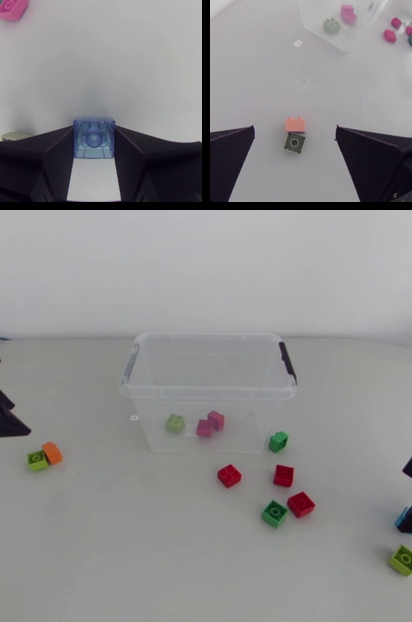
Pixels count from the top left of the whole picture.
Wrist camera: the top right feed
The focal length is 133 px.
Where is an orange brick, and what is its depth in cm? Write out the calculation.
Location: (296, 123)
Opposite edges: (285, 125), (305, 125)
Span in pixels = 305 - 285 = 20 px
True span ~ 3.1 cm
Depth = focal length * true span / span in pixels = 133 * 3.1 / 20 = 20.6 cm
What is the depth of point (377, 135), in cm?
6.2
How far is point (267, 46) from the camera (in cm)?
30.1
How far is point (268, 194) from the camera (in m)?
0.195
